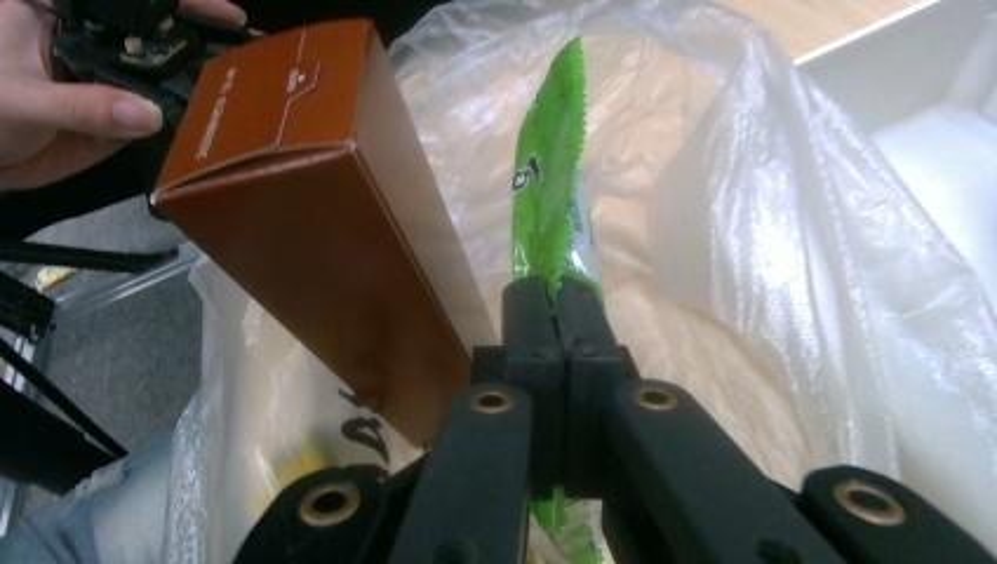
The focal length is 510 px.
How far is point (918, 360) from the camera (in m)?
0.132
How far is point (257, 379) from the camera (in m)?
0.209
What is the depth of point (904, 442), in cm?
13.1
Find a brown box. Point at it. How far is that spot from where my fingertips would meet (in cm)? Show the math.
Where the fingertips would meet: pixel (538, 322), depth ≈ 11.2 cm
Brown box: pixel (306, 212), depth ≈ 11.7 cm
Forward = object depth − fingertip depth = 11.7 − 11.2 = 0.5 cm
Right of the fingertips ≈ -5.3 cm
Down from the fingertips ≈ -2.5 cm
Total distance = √(forward² + right² + down²) = √(0.5² + (-5.3)² + (-2.5)²) = 5.9 cm
